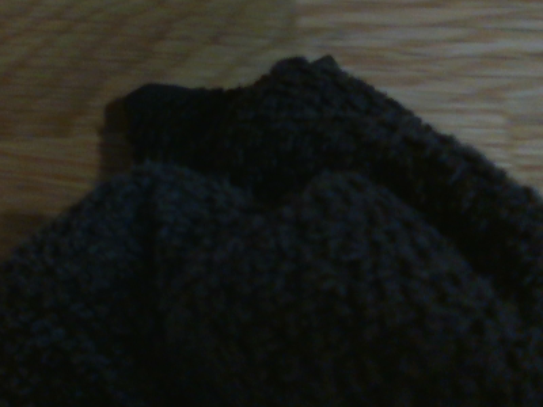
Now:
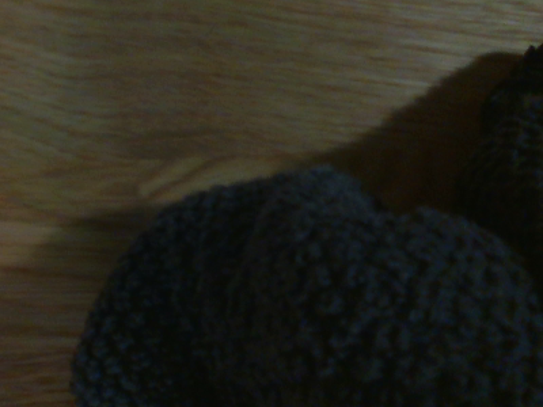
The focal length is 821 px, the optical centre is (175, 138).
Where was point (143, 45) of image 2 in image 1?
out of view
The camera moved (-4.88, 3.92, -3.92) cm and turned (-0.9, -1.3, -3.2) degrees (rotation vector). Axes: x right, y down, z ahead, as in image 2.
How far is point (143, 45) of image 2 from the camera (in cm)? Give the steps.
Same point in image 1: out of view, so can't triangulate
Estimated depth: about 22.4 cm
